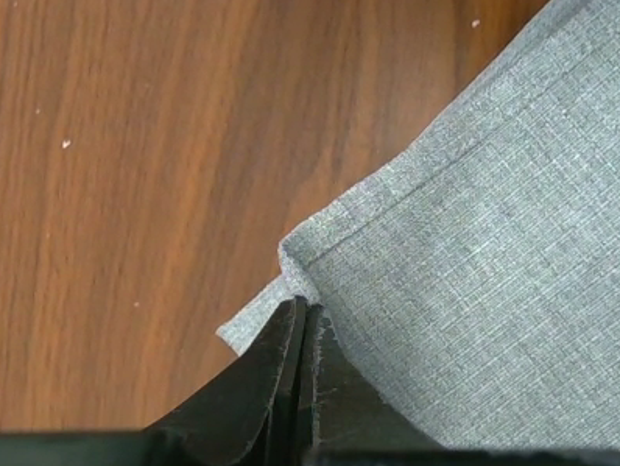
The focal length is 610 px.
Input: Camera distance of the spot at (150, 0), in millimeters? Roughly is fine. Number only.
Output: 224
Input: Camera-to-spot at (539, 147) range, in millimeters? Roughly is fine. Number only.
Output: 168
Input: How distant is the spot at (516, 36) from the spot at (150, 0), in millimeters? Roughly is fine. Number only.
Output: 132
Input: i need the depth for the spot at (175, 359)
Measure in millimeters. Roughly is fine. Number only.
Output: 216
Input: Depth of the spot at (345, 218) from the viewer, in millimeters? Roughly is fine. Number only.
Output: 186
